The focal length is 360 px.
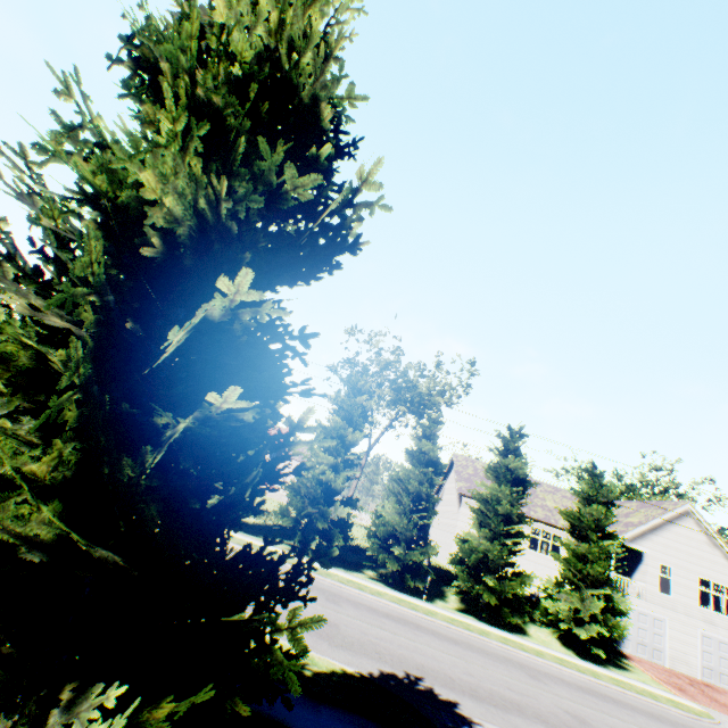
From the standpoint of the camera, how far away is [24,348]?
121 inches

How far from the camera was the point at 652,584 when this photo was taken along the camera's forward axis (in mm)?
26141

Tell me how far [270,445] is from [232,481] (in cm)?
66

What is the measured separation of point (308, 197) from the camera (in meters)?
3.58

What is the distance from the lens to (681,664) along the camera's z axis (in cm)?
2450

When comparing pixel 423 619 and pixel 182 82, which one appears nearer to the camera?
pixel 182 82

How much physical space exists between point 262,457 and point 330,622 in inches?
439

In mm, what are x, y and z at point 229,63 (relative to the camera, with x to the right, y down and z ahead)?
(-1577, -3519, 4258)

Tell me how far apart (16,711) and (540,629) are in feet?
86.7

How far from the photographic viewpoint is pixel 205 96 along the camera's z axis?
3662mm

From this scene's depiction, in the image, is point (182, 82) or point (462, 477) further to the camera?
point (462, 477)

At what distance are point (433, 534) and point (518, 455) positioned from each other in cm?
1912

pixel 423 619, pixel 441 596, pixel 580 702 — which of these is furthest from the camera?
pixel 441 596

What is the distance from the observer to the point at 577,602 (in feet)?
66.7

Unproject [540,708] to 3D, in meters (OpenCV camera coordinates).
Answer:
(5.22, 10.15, 10.74)

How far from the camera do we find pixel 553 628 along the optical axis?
830 inches

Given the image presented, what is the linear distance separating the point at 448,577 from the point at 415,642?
15058 mm

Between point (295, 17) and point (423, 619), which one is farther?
point (423, 619)

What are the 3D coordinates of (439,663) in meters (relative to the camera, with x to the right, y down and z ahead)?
(2.38, 9.42, 11.45)

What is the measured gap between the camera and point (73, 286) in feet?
11.0

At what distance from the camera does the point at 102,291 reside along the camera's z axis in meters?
2.94

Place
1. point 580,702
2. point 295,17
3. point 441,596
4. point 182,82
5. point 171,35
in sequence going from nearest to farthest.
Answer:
point 182,82 < point 171,35 < point 295,17 < point 580,702 < point 441,596

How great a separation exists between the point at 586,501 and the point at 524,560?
1077 centimetres
